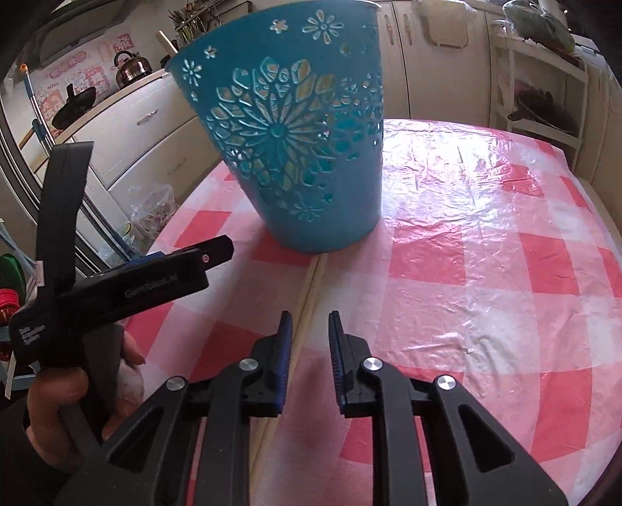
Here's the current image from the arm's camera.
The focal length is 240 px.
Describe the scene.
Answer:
A kitchen table is covered with a shiny red-and-white checked cloth, with a teal cut-out container and thin light-coloured sticks on it. A black gripper's jaws point toward them from the bottom, and a hand holds a black device at the left. Pale cabinets, a kettle and a small white shelf are in the background.
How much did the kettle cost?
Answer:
The photo doesn't show the kettle's price, so I can't tell.
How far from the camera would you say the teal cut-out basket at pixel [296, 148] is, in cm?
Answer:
Approx. 11.0 cm.
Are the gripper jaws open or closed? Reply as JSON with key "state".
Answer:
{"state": "open"}
